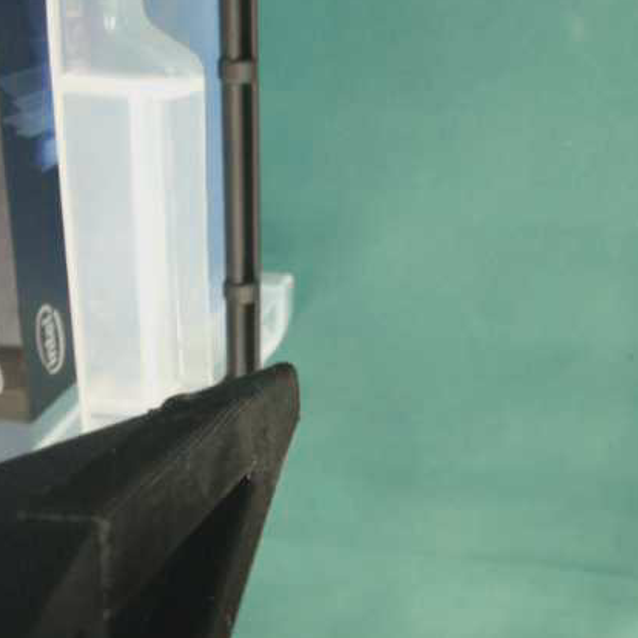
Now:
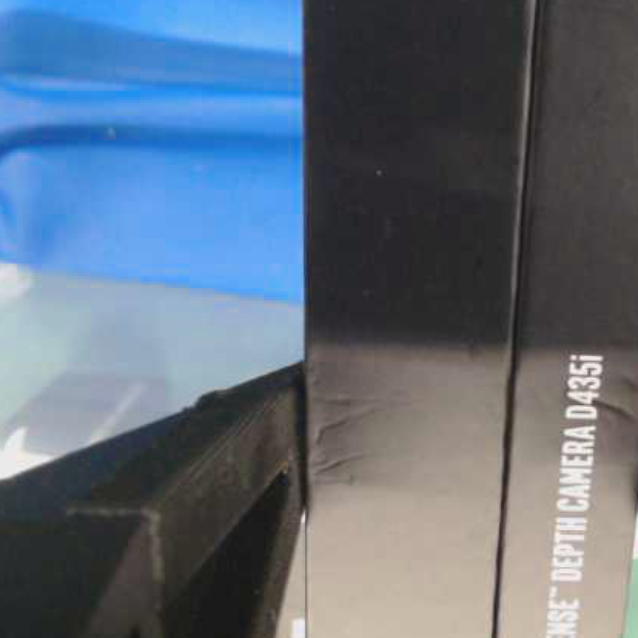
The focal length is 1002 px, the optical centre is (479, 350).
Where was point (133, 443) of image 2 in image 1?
on the gripper
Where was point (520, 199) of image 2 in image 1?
out of view
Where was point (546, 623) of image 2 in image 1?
out of view
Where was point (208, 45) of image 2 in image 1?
out of view
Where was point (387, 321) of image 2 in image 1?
out of view
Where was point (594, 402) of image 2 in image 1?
out of view
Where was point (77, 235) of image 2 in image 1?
out of view
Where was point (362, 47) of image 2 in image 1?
out of view
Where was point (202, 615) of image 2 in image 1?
on the gripper
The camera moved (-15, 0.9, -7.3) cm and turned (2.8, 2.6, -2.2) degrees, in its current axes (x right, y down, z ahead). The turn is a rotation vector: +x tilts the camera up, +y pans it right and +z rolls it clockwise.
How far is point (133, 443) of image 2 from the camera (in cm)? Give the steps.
In image 1: it moves with the camera, so can't triangulate
Depth ≈ 11.3 cm
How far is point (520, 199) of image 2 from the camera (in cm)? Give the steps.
In image 1: out of view, so can't triangulate
Depth ≈ 12.8 cm
